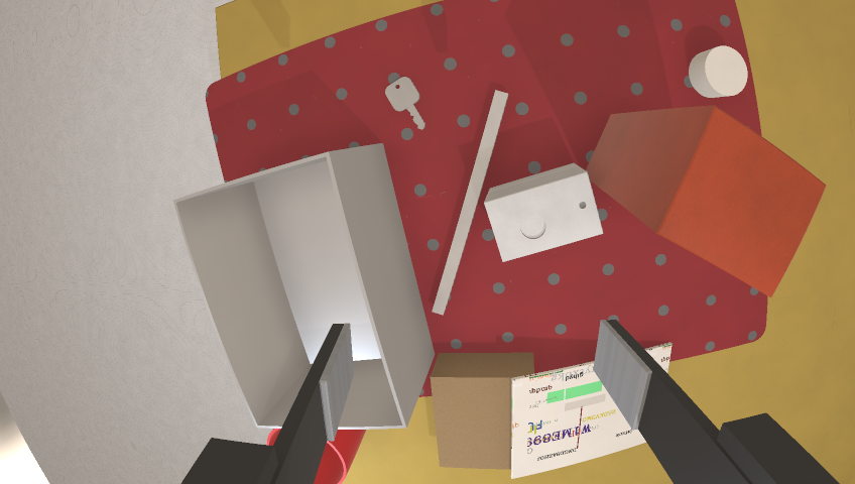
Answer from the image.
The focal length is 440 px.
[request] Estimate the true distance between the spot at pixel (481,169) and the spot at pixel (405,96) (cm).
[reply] 9.4
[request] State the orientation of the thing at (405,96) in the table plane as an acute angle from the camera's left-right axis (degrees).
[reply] 59
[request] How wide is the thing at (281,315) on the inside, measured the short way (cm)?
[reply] 14.2
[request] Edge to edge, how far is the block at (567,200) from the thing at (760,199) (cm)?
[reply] 0.5
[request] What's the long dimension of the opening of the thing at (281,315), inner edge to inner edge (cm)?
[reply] 20.9
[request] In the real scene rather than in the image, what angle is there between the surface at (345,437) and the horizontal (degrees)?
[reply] 88
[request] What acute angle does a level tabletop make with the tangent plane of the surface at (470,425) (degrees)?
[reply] 0
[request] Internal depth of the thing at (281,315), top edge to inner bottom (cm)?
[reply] 11.9
